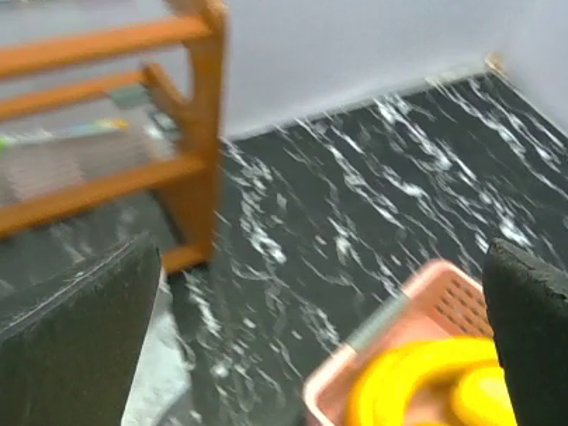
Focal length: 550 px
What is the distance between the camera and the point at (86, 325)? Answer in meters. 0.111 meters
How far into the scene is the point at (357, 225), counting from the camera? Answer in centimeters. 66.6 centimeters
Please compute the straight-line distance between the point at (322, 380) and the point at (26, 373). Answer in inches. 15.0 inches
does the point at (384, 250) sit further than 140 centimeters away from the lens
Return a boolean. False
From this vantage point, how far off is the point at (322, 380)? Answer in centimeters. 44.9 centimeters
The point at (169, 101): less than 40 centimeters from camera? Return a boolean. False
